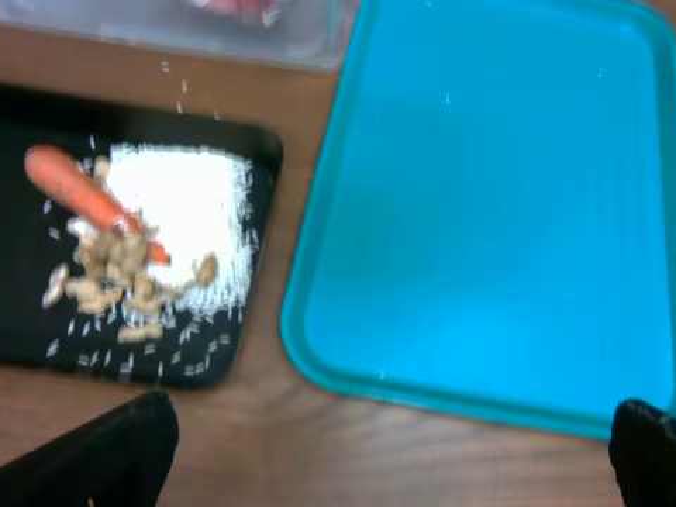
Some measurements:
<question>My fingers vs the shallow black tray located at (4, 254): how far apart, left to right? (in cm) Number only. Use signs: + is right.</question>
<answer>-26.8</answer>
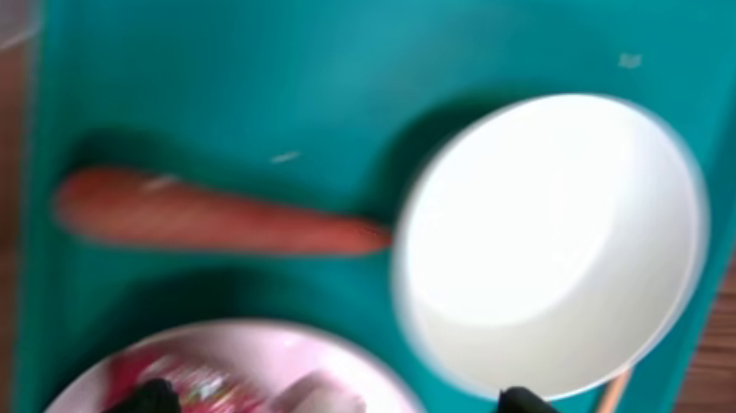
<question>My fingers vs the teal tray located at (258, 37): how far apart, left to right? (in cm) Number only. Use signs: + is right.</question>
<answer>-3.1</answer>
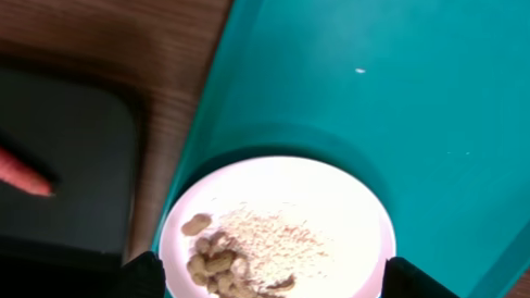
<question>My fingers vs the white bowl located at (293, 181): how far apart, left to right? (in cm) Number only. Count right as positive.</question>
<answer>1.5</answer>
